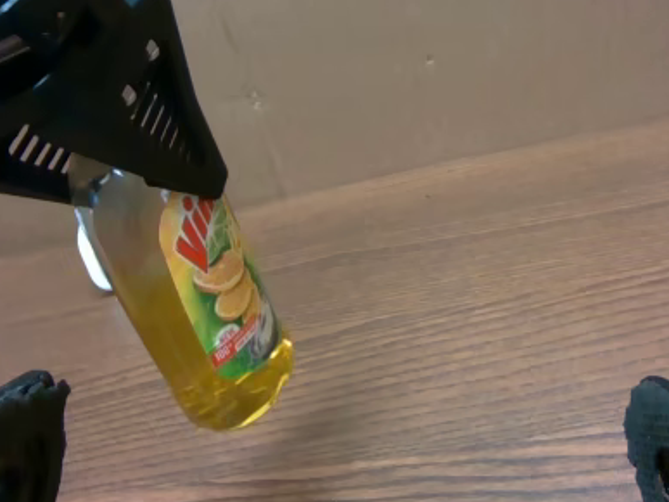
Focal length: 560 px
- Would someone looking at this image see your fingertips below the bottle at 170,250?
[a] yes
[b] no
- [a] yes
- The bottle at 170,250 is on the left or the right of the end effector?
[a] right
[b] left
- [b] left
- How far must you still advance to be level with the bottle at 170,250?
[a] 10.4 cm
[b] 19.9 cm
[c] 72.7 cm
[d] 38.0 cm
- [a] 10.4 cm
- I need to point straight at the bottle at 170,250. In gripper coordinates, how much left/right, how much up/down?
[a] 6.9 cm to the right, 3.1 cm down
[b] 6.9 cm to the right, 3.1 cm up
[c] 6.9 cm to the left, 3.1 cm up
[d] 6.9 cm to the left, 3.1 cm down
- [d] 6.9 cm to the left, 3.1 cm down
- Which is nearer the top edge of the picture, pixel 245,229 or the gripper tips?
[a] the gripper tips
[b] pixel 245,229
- [b] pixel 245,229
